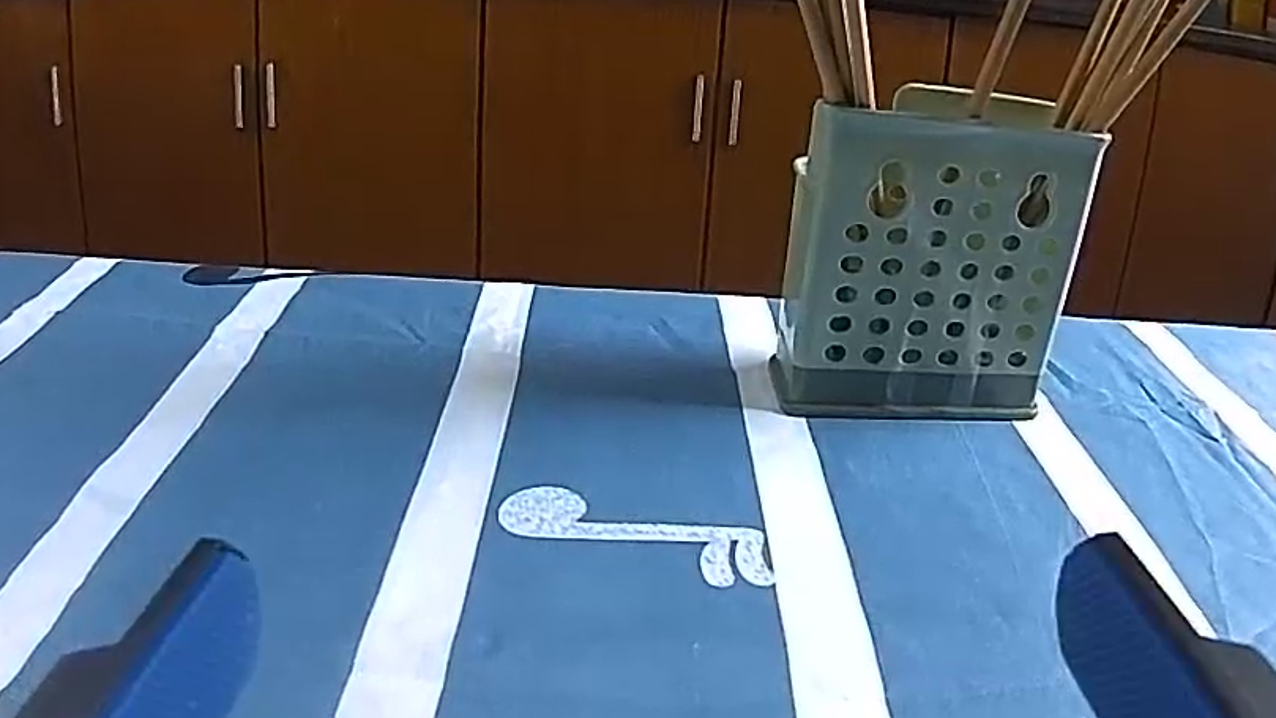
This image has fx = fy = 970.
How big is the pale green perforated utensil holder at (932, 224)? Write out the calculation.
Physical span ≈ 15.5 cm
Edges: (920, 416), (961, 89)
Span in the image = sqrt((961 - 920)^2 + (416 - 89)^2) = 330 px
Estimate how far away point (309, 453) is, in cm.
36.7
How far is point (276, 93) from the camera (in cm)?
147.6
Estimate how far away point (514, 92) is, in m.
1.499
